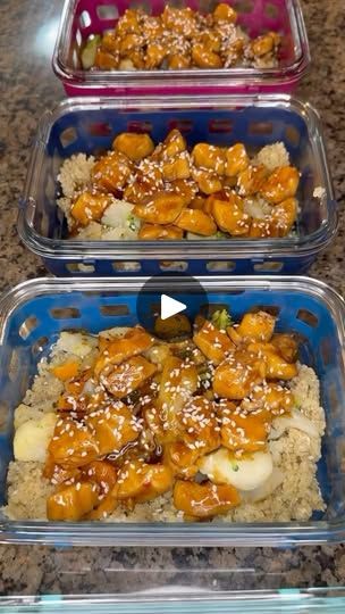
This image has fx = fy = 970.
* **larger in reality the glass food container at x=195, y=129 or the food portion at x=170, y=426:** the glass food container
* **the food portion at x=170, y=426/the glass food container at x=195, y=129 closer to camera:** the food portion
* **the food portion at x=170, y=426 ↔ the glass food container at x=195, y=129 distance:** 23.3 centimetres
